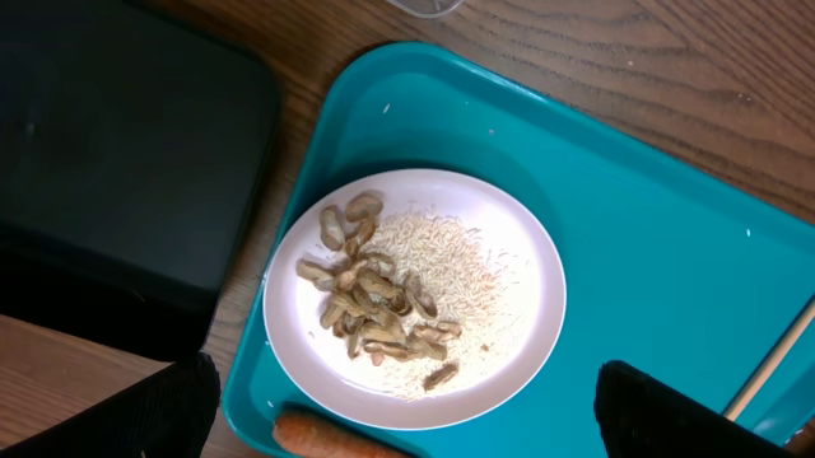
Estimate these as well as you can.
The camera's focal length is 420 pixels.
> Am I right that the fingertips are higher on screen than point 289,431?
Yes.
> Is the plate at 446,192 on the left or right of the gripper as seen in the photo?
Right.
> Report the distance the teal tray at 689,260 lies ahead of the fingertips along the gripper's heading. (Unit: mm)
Around 166 mm.
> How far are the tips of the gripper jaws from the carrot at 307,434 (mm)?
Around 238 mm.
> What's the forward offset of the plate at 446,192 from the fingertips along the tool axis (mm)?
Around 158 mm.
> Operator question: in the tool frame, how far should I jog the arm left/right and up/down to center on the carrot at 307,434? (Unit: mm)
Left 72 mm / down 187 mm.
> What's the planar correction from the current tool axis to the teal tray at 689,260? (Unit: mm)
Right 187 mm / down 66 mm.
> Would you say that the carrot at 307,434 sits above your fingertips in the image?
No.
